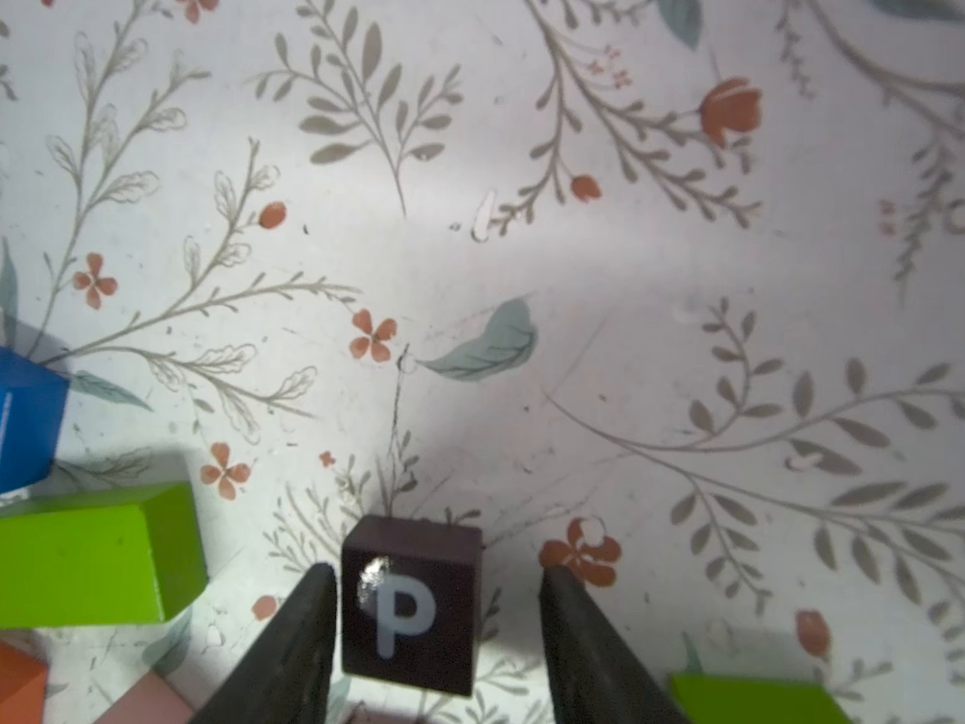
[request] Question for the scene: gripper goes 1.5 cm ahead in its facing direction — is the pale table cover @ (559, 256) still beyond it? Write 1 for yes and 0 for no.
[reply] 1
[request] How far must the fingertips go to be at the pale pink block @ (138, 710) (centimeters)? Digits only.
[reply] 9.2
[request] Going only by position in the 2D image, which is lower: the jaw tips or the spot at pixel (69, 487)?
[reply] the jaw tips
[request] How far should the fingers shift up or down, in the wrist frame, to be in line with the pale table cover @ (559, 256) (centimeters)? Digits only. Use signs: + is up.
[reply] 6.4
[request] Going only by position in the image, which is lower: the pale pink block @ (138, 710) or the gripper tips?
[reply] the pale pink block @ (138, 710)
